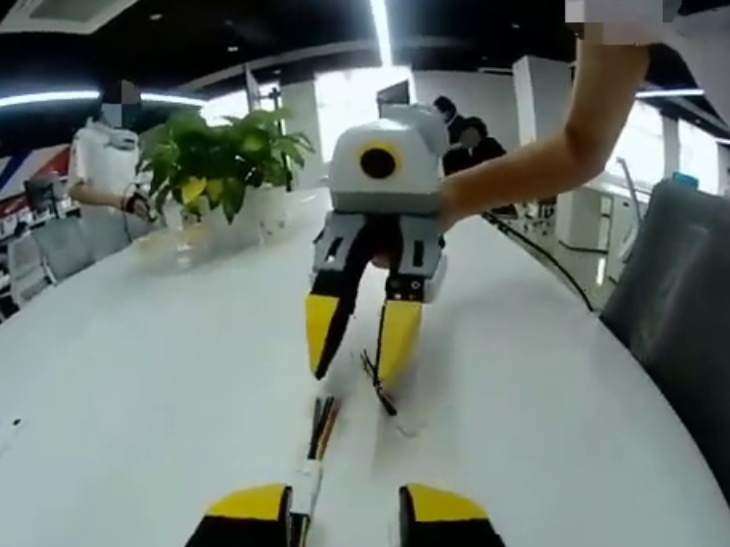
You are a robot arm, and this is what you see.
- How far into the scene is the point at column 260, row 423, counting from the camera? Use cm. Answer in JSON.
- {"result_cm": 19.9}
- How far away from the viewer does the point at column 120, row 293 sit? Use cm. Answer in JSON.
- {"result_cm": 51.8}
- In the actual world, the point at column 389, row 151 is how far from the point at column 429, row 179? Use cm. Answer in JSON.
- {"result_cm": 3.3}
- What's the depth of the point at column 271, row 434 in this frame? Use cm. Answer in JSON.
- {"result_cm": 19.0}
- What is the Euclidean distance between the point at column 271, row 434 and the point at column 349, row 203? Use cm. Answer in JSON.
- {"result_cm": 16.6}
